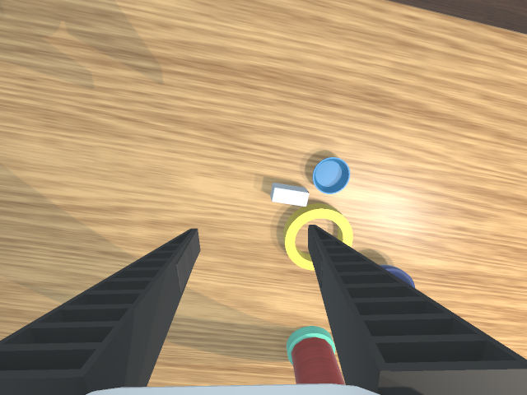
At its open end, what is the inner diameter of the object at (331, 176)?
~51 mm
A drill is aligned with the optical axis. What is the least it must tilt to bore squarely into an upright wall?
~72°
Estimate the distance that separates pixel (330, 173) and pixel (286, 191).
~77 mm
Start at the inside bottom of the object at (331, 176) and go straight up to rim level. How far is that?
~14 mm
